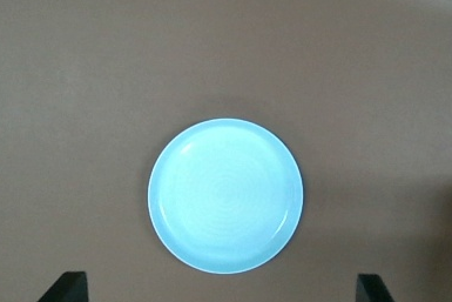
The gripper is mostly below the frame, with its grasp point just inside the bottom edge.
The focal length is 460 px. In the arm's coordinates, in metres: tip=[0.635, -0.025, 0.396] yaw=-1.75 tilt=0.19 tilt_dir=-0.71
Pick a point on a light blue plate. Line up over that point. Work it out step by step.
Light blue plate: pixel (226, 196)
Where the gripper would land: (212, 201)
Offset right in the image ~ 0.016 m
Offset up in the image ~ 0.006 m
Image right, in the arm's axes = (cos(yaw), sin(yaw)) = (cos(-1.75), sin(-1.75)) = (-0.178, -0.984)
Image up, in the arm's axes = (-sin(yaw), cos(yaw)) = (0.984, -0.178)
Move = offset right * image right + offset up * image up = 0.016 * (-0.178, -0.984) + 0.006 * (0.984, -0.178) = (0.003, -0.017) m
Goal = tip + move = (0.635, -0.025) + (0.003, -0.017) = (0.638, -0.042) m
Distance to move = sqrt(0.003**2 + (-0.017)**2) = 0.017 m
Lined up already (within 0.02 m)? 0.017 < 0.02, so yes
